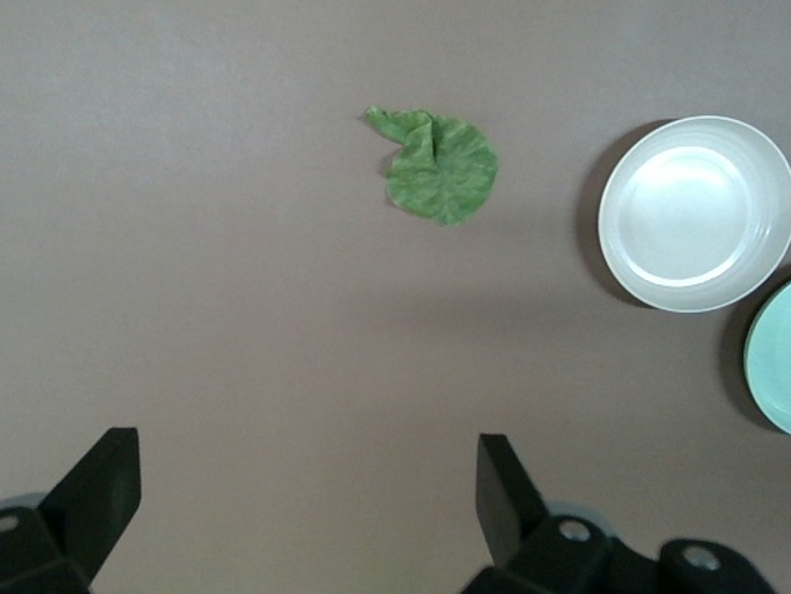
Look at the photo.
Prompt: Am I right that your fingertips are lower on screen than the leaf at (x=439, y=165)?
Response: Yes.

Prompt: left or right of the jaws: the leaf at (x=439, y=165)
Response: Right for the leaf at (x=439, y=165).

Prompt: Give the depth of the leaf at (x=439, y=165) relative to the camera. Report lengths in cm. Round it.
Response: It's roughly 58 cm from the lens.

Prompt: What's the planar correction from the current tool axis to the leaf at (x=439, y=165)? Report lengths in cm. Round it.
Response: The gripper should go 10 cm right and 11 cm up.

